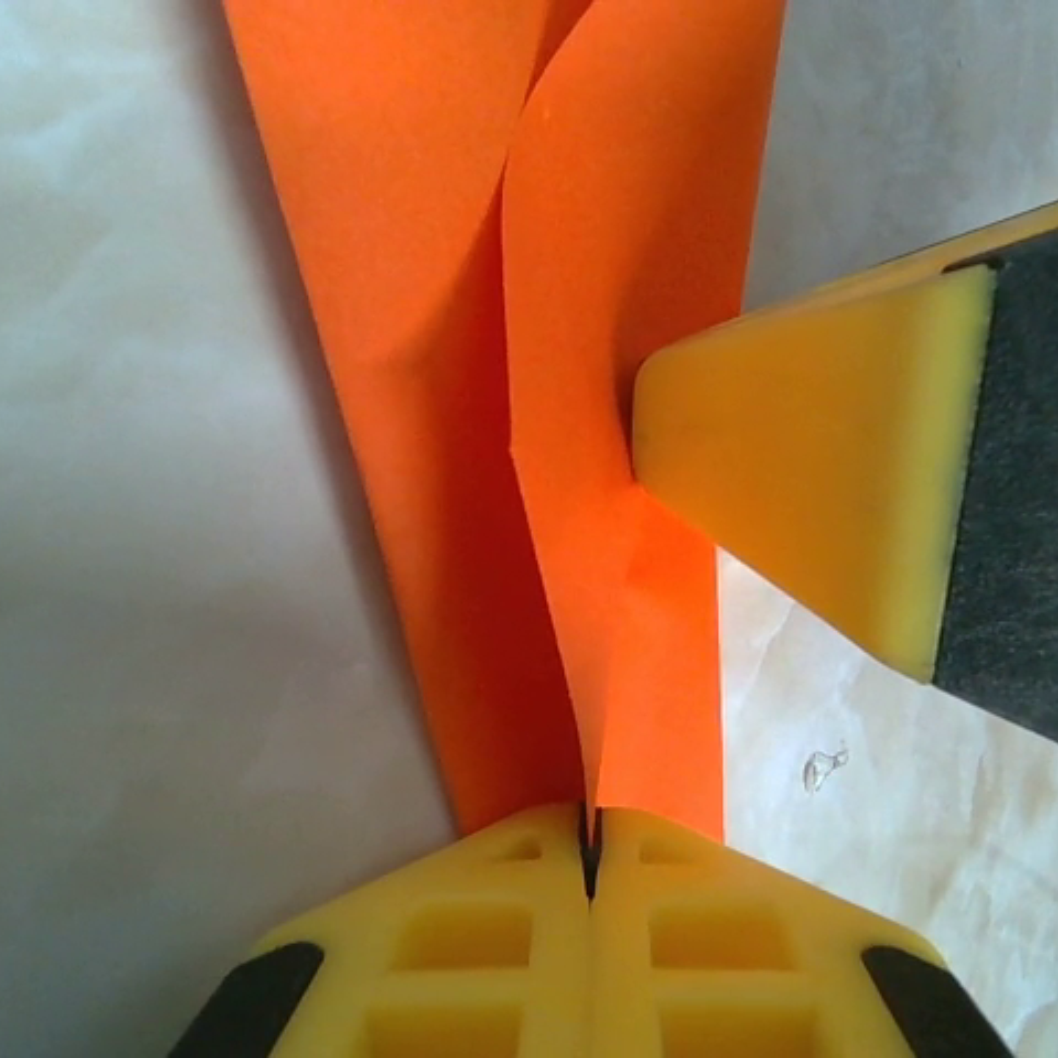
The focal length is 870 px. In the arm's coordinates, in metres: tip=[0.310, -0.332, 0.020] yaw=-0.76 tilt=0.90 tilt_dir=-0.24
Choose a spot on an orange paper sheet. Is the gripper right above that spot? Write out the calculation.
Orange paper sheet: pixel (514, 177)
Spot straight below the gripper: (558, 839)
Error right in the picture ~ -0.012 m
Error up in the picture ~ 0.069 m
Picture right, in the arm's axes = (cos(yaw), sin(yaw)) = (cos(-0.76), sin(-0.76)) = (0.725, -0.689)
Picture up, in the arm's axes = (-sin(yaw), cos(yaw)) = (0.689, 0.725)
Move = error right * picture right + error up * picture up = -0.012 * (0.725, -0.689) + 0.069 * (0.689, 0.725) = (0.039, 0.058) m
New position = tip + move = (0.310, -0.332) + (0.039, 0.058) = (0.349, -0.274) m
Length of the move = sqrt(0.039**2 + 0.058**2) = 0.070 m
Lined up (within 0.02 m)? 0.070 >= 0.02, so no
